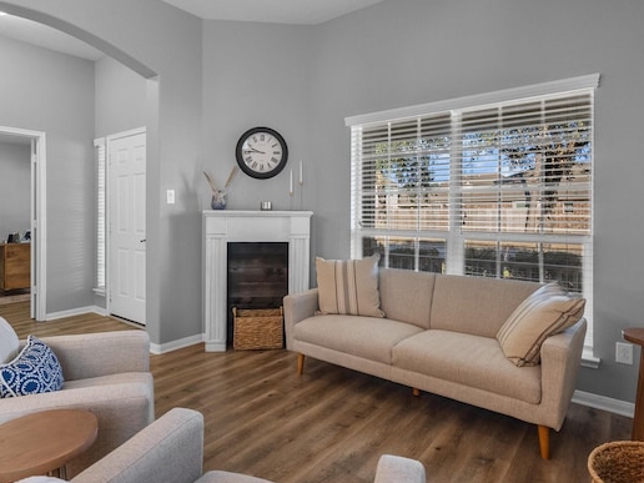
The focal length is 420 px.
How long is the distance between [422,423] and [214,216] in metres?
2.42

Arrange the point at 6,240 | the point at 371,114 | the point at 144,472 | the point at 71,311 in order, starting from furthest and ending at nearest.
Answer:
the point at 6,240, the point at 71,311, the point at 371,114, the point at 144,472

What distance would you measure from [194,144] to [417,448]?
315cm

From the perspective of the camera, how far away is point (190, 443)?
1293mm

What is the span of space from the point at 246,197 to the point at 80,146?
251 centimetres

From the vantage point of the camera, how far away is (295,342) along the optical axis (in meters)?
3.31

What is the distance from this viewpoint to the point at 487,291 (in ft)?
9.95

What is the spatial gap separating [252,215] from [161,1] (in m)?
2.11

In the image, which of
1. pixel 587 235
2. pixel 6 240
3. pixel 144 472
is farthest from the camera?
pixel 6 240

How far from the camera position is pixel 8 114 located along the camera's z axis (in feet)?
14.3

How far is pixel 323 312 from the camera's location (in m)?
3.45

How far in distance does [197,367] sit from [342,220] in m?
1.83

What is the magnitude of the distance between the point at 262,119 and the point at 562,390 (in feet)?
10.7

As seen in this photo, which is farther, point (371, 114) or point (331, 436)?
point (371, 114)

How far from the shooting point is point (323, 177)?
415 centimetres

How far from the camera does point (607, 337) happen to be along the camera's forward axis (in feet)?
9.55

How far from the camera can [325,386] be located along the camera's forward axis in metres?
3.17

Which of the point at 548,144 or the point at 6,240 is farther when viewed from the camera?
the point at 6,240

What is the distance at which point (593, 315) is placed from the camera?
296cm

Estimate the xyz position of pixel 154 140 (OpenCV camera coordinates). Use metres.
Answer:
(-1.55, -0.94, 3.75)

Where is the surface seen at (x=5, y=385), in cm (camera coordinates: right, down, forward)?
(-124, 56, 161)

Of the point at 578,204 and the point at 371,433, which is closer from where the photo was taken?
the point at 371,433

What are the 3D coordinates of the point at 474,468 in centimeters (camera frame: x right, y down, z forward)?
(75, 112, 223)
